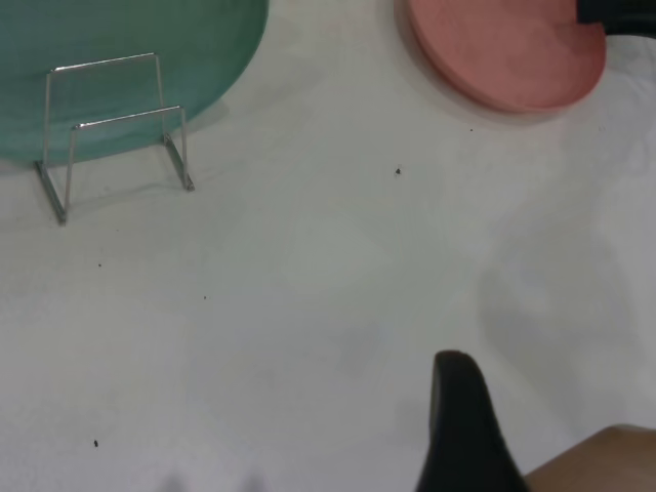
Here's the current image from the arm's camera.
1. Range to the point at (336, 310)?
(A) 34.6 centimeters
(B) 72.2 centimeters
A
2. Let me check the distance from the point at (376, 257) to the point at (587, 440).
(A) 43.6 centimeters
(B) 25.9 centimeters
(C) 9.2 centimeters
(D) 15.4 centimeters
D
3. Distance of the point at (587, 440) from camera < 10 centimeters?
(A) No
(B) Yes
A
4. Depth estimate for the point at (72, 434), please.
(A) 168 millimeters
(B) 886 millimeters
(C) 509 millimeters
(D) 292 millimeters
D
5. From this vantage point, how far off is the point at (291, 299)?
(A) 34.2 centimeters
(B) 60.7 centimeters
A
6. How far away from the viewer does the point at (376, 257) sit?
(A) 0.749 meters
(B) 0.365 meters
B
